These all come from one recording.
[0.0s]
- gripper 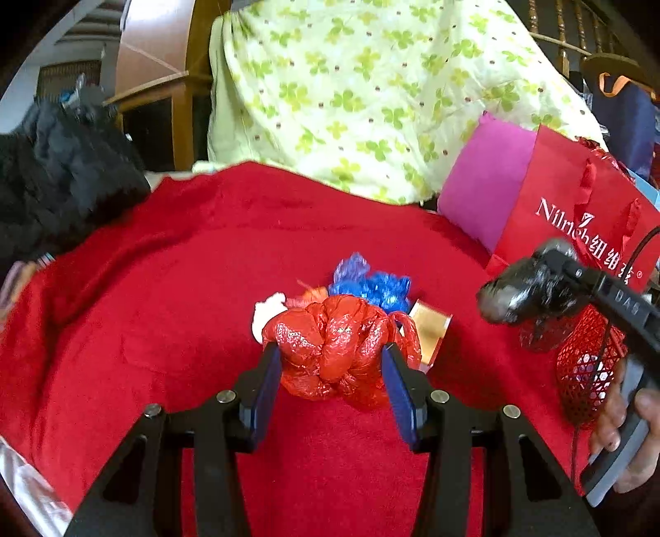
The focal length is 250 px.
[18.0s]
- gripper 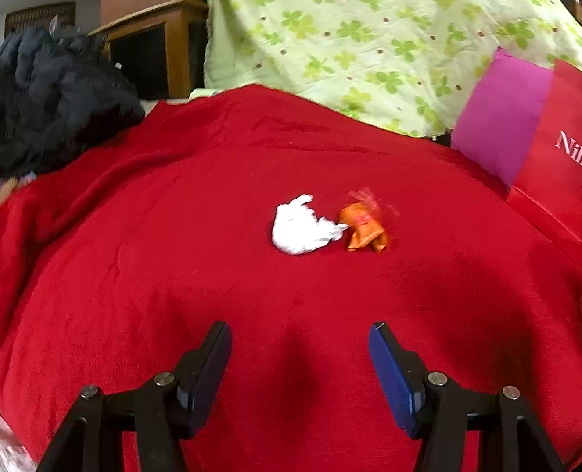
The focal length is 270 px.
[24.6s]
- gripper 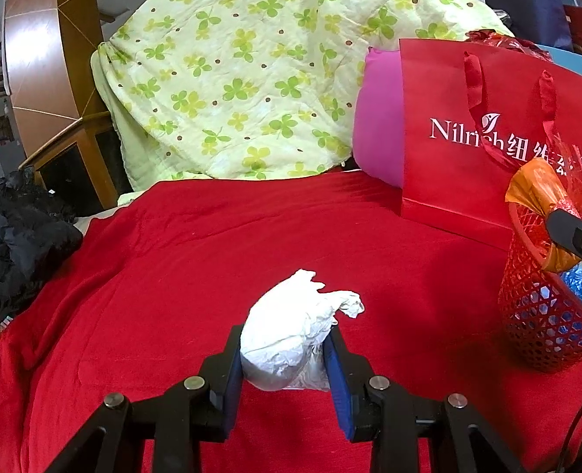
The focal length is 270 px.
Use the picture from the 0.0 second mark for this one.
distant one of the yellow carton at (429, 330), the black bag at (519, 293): the yellow carton
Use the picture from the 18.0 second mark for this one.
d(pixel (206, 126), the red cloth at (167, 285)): 0.424 m
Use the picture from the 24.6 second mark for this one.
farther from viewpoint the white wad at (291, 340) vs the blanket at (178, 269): the blanket
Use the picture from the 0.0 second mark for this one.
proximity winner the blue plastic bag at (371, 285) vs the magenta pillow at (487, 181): the blue plastic bag
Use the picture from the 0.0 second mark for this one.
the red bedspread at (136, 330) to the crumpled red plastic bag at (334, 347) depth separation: 0.162 m
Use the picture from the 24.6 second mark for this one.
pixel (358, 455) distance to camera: 0.175 m
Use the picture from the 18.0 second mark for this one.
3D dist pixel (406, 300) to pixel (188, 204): 0.298 m
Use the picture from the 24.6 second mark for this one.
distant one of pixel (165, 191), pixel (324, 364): pixel (165, 191)
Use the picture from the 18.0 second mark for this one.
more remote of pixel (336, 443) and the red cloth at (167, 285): the red cloth at (167, 285)
